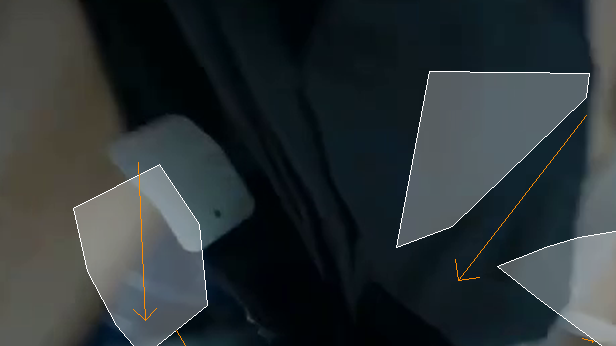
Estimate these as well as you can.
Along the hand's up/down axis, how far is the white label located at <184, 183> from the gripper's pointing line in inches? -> 0.5 in up
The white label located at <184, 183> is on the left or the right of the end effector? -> left
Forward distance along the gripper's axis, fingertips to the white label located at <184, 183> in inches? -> 3.0 in
